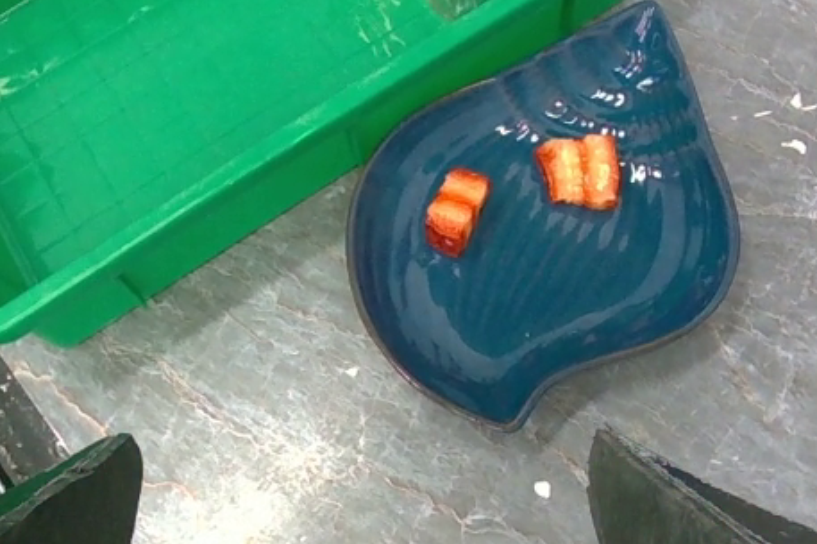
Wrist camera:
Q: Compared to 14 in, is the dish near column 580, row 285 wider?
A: No.
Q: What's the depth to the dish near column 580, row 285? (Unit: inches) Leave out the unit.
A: 13.4
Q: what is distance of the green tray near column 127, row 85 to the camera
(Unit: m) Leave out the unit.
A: 0.425
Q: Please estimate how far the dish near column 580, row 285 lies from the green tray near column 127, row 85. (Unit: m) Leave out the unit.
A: 0.269
